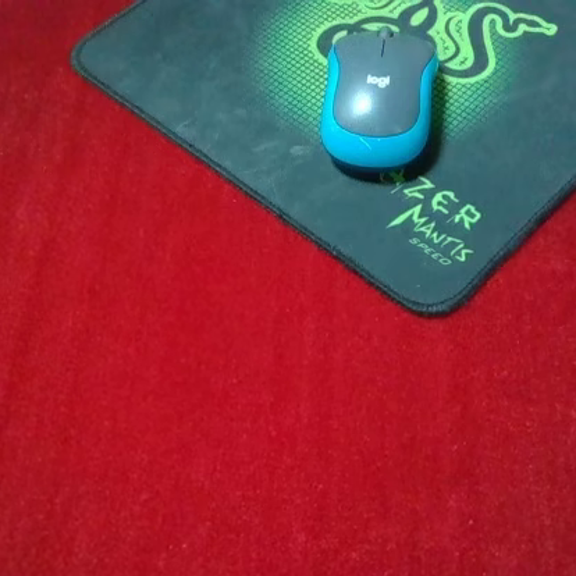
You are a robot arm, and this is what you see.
1. Is the mouse at pixel (379, 98) small enough across to fit a 0.07 m opening?
Yes
